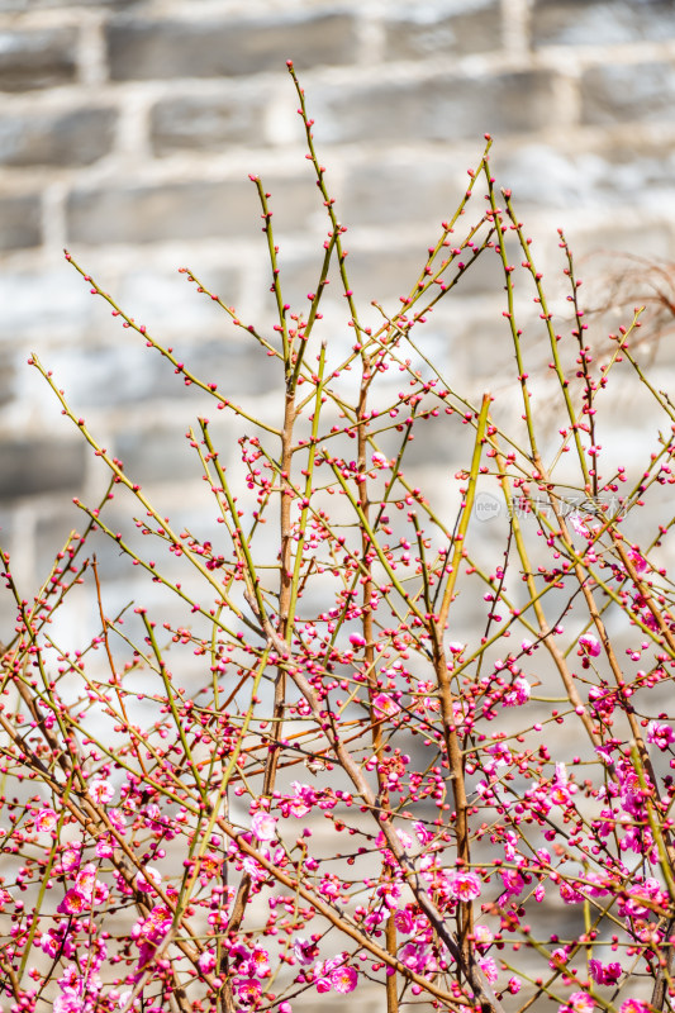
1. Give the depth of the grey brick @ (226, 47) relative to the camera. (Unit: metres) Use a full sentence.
Looking through the camera, the grey brick @ (226, 47) is about 2.153 metres away.
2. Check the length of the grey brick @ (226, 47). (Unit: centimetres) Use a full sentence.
The longest visible dimension of the grey brick @ (226, 47) is 38.0 centimetres.
